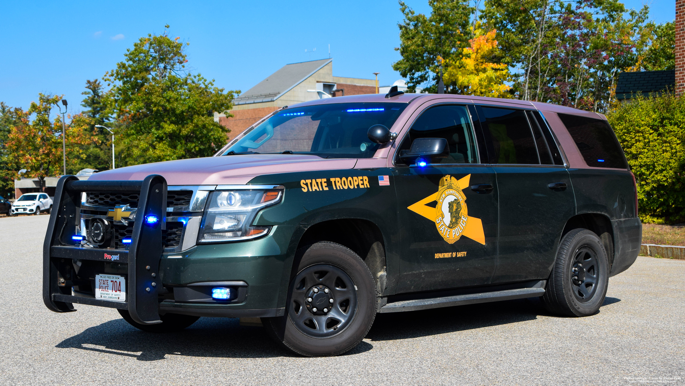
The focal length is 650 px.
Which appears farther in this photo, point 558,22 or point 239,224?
point 558,22

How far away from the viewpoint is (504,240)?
579 cm

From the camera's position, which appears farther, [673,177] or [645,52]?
[645,52]

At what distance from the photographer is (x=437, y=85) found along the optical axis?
28.4 meters

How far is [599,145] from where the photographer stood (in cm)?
711

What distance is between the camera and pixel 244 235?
4293mm

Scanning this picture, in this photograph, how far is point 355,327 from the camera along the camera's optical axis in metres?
4.81

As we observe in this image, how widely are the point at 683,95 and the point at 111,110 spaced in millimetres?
36442

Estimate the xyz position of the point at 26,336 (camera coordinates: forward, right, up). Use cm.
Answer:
(564, -274, -124)

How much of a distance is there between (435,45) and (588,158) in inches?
974

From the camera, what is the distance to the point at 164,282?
4.35 m

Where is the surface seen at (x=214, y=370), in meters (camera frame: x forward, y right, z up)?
(4.45, -0.87, -1.21)

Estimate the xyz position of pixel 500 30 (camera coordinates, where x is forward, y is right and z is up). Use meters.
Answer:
(33.28, 8.08, 8.30)

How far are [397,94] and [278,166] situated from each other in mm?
1785

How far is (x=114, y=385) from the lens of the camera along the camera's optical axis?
4082mm

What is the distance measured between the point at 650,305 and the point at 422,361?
3.77m

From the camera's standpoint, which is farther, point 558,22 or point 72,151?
point 72,151

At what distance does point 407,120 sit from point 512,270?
172 cm

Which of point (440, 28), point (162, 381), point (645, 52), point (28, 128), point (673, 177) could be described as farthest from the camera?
point (28, 128)

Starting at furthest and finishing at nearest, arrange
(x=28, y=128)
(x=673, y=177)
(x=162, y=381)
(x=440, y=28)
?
(x=28, y=128) > (x=440, y=28) > (x=673, y=177) > (x=162, y=381)

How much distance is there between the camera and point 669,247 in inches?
471

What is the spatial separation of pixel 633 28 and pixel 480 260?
5044 centimetres

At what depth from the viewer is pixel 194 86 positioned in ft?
145
